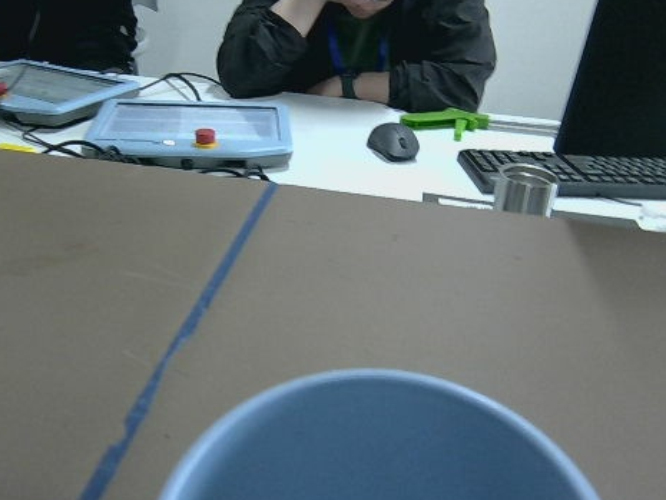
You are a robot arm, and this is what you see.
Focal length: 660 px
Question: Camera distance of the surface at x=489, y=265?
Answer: Around 0.534 meters

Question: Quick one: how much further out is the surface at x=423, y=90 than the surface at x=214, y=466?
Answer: Around 1.025 meters

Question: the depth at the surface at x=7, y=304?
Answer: Around 0.431 meters

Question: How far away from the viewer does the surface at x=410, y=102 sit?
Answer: Around 1.220 meters

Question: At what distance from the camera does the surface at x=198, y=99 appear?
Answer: Around 1.152 meters

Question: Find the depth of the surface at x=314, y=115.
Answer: Around 1.171 meters

